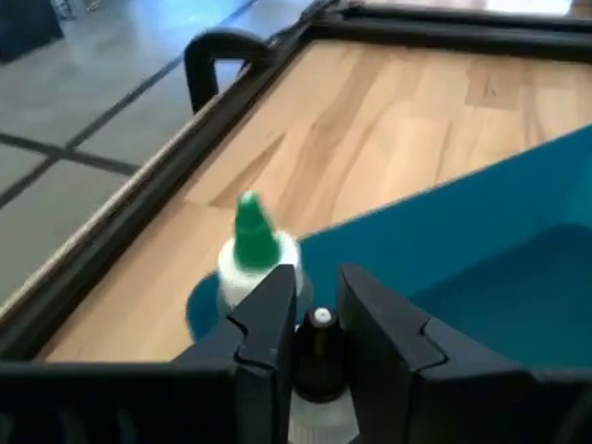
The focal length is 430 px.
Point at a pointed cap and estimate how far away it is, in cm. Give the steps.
Pixel: (255, 246)
Endpoints: (257, 196), (257, 270)
Apparent size = 270 − 196 = 74 px
Physical size ≈ 2.2 cm
Distance from the camera = focal length × physical size / apparent size = 430 × 2.2 / 74 = 12.8 cm
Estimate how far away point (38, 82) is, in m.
2.455
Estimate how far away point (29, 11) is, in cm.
275.1
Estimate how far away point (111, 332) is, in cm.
23.3
